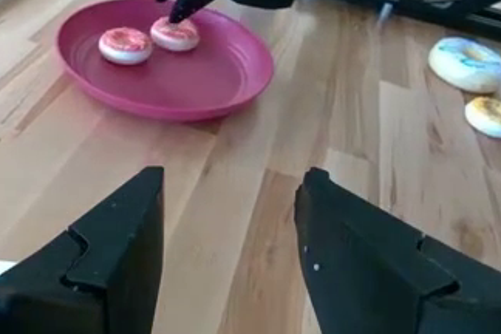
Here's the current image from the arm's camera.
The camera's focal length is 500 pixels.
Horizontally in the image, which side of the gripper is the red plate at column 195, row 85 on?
left
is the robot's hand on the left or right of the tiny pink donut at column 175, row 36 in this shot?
right
